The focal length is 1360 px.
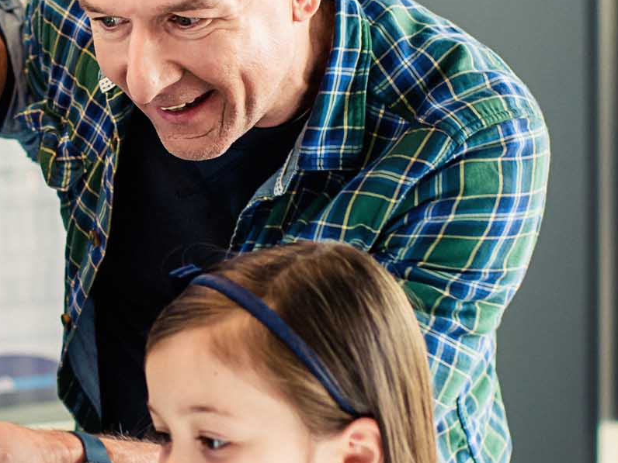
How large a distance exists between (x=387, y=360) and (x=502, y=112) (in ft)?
1.08

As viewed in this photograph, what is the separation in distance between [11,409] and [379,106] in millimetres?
2209

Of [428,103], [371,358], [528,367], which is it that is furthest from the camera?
[528,367]

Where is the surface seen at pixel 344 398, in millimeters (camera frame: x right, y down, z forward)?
(25, 128, 1068)

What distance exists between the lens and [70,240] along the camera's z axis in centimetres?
138

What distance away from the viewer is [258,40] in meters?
1.21

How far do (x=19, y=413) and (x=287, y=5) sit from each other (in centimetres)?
227

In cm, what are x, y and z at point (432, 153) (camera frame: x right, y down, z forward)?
(11, -7, 127)

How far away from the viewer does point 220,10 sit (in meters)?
1.16

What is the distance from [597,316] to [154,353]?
8.00 ft

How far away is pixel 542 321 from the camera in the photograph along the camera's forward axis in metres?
4.14

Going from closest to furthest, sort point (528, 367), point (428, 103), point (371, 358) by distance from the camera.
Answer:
1. point (371, 358)
2. point (428, 103)
3. point (528, 367)

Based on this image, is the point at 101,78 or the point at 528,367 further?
the point at 528,367

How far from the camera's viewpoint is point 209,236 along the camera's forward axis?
1.31 m

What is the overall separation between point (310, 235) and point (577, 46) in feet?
9.74

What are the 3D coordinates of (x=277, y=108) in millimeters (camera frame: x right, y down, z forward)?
(-31, -118, 1314)

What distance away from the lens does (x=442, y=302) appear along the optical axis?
1.27 meters

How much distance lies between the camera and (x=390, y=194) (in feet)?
4.13

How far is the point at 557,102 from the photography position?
13.4ft

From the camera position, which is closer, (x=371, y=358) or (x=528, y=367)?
(x=371, y=358)

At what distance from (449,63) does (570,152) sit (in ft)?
9.43

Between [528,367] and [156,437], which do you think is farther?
[528,367]

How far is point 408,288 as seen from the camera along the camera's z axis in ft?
4.14
